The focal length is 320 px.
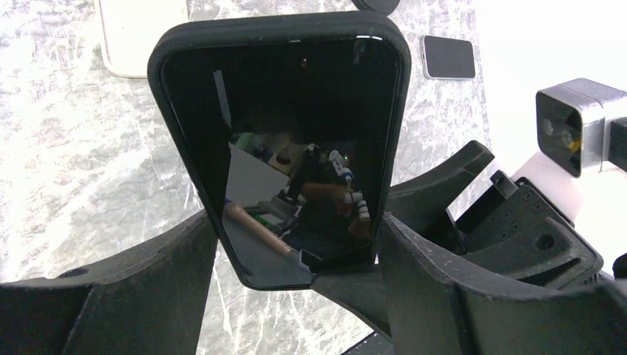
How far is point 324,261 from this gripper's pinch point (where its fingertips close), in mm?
29

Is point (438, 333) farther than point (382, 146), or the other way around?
point (382, 146)

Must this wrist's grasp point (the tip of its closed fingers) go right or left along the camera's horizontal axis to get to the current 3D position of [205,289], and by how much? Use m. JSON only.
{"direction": "left", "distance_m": 0.037}

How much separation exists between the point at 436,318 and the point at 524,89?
2.275ft

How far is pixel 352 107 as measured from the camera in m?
0.094

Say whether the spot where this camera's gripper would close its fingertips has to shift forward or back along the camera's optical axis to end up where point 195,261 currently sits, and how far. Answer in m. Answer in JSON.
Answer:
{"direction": "back", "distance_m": 0.033}

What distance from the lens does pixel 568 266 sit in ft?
0.433

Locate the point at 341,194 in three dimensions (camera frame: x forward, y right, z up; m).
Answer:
(0.124, 0.011, -0.006)

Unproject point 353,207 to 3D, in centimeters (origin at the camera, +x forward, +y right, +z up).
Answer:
(13.0, 1.6, -1.1)

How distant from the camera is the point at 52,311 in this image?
0.173ft

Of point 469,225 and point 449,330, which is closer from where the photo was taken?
point 449,330

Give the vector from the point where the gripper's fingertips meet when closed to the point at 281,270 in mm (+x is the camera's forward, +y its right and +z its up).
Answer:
(16, -10, -29)

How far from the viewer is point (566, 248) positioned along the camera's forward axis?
0.425 ft

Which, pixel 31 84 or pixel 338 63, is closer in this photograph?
pixel 338 63

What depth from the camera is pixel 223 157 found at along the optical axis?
105 mm

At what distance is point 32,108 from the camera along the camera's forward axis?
25.2 cm

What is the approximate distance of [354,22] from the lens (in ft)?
0.254

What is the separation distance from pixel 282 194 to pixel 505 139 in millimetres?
691

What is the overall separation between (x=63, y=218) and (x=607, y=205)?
0.783 m

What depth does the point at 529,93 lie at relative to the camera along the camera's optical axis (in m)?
0.611

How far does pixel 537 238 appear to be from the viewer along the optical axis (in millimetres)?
142

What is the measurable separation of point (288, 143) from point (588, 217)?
0.708m

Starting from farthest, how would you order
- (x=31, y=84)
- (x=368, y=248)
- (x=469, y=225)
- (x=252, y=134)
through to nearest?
(x=31, y=84), (x=469, y=225), (x=368, y=248), (x=252, y=134)

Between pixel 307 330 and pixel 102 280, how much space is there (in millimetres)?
373

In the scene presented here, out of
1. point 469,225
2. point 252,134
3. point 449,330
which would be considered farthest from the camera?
point 469,225

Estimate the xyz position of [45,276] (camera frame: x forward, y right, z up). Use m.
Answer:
(0.256, -0.217, -0.078)
